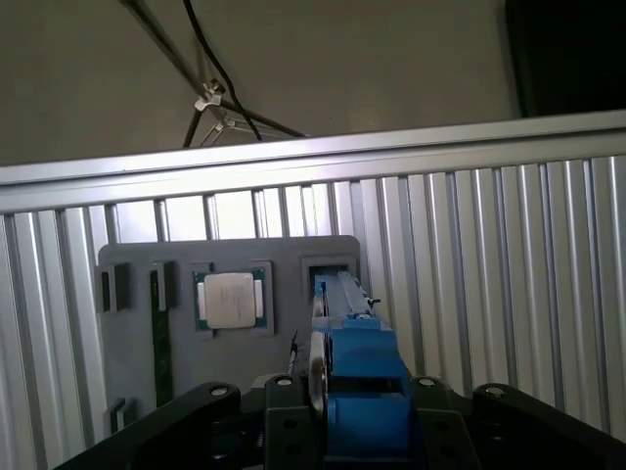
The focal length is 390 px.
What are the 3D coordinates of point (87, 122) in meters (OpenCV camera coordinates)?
(-0.632, -0.330, 1.078)

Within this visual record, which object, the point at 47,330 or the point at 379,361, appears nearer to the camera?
the point at 379,361

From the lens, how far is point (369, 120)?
111.0 cm

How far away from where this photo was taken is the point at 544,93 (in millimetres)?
1043

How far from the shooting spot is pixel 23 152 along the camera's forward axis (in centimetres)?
107.4

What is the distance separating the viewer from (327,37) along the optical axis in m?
1.11

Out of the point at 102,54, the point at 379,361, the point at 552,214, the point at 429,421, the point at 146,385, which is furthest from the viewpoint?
the point at 102,54

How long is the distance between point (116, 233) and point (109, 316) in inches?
2.60

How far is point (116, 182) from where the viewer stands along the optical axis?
0.31 meters

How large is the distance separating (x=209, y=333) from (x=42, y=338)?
0.446 ft

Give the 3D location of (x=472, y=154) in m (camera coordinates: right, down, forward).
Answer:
(0.135, -0.072, 0.324)

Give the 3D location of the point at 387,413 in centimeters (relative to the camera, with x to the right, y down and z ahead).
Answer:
(2.1, 4.7, 10.6)

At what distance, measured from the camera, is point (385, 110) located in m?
1.11

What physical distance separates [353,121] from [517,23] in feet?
1.71

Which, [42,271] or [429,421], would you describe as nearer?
[429,421]

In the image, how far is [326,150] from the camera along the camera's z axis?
318 millimetres

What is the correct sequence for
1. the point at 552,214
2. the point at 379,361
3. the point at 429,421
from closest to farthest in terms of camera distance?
the point at 429,421
the point at 379,361
the point at 552,214

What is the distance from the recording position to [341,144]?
31.8 cm

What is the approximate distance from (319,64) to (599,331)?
3.274 ft

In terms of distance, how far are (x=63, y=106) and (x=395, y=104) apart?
94.3 centimetres

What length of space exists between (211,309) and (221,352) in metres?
0.04

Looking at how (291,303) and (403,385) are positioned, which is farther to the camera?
(291,303)

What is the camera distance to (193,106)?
1089mm
